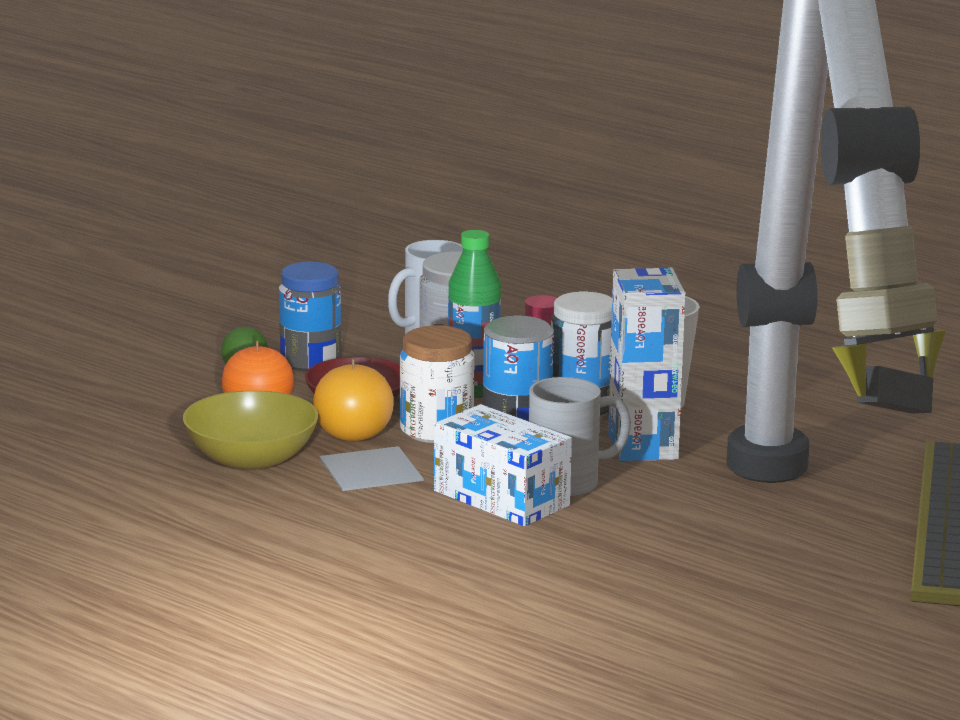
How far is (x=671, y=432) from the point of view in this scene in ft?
9.394

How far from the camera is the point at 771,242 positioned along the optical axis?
273.1cm

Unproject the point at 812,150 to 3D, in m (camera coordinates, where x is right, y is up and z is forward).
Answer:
(0.322, 0.203, 2.674)

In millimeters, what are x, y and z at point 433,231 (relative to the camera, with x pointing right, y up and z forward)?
(-60, 165, 3543)

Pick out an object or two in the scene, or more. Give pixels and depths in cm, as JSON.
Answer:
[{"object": "jar", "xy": [309, 314], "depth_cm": 306.0}, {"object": "can", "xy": [515, 362], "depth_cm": 289.8}]

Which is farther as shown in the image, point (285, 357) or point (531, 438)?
point (285, 357)

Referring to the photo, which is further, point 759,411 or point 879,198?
point 759,411

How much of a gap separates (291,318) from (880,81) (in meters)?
0.932

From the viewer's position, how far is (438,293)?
3047 mm

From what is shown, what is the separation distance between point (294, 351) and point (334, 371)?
0.195 m

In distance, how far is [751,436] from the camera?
9.287 ft

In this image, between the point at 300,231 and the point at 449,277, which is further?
the point at 300,231

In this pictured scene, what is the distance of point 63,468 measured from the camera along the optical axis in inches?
111.69

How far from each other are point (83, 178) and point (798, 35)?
4.612 ft

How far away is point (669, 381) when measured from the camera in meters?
2.842

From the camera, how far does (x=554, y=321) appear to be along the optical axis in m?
2.958

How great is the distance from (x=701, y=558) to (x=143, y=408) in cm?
67.9

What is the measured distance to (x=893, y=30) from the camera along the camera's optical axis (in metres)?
4.501
